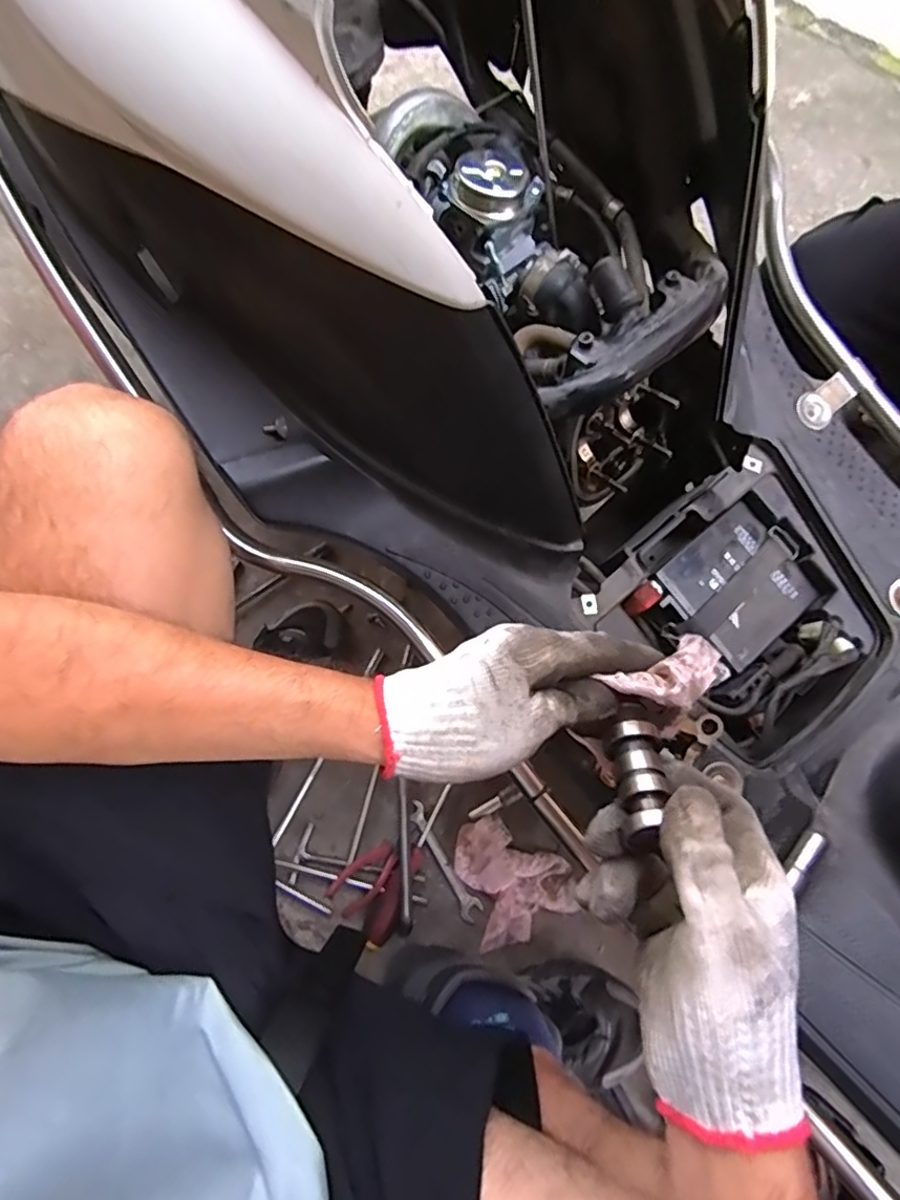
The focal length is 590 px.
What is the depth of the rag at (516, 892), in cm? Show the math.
Edges: (486, 815), (527, 942)
True size ≈ 15.7 cm
Size in pixels = √((527 - 486)² + (942 - 815)²) = 133 px
Depth = focal length · true size / size in pixels = 590 · 15.7 / 133 = 69.6 cm
